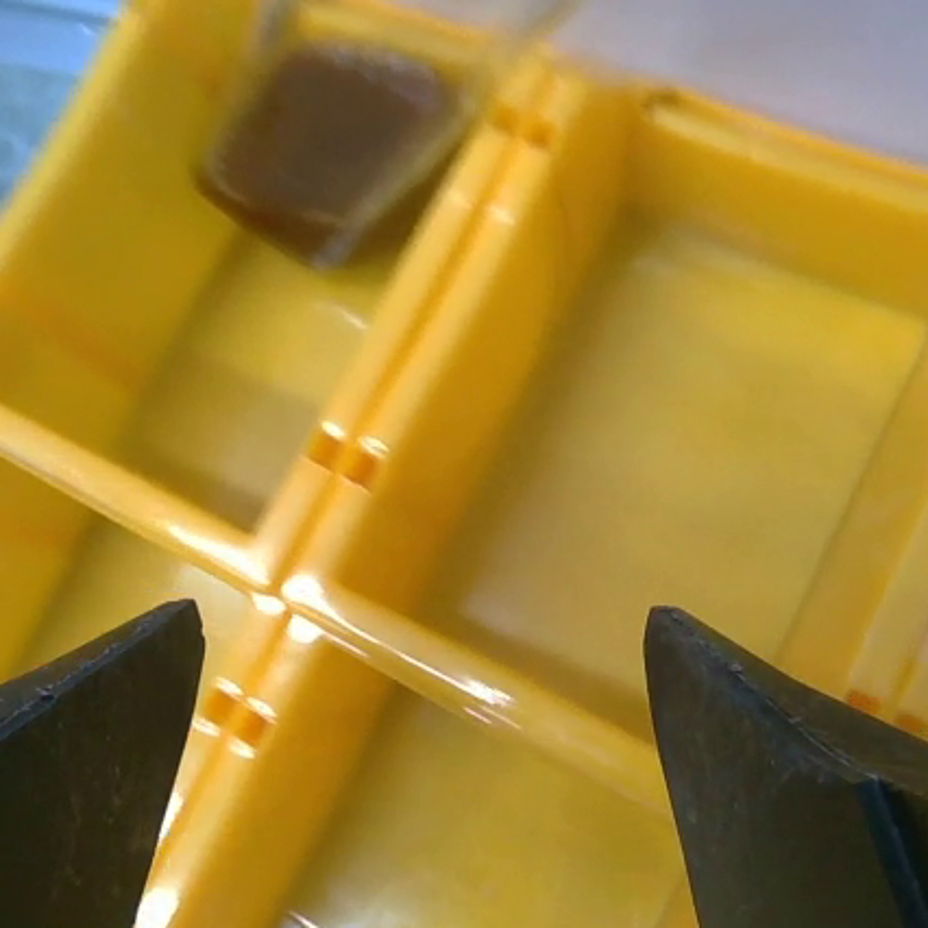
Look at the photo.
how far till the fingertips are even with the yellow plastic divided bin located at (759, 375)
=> 11.3 cm forward.
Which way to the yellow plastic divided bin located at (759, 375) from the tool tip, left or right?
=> It's right for the yellow plastic divided bin located at (759, 375).
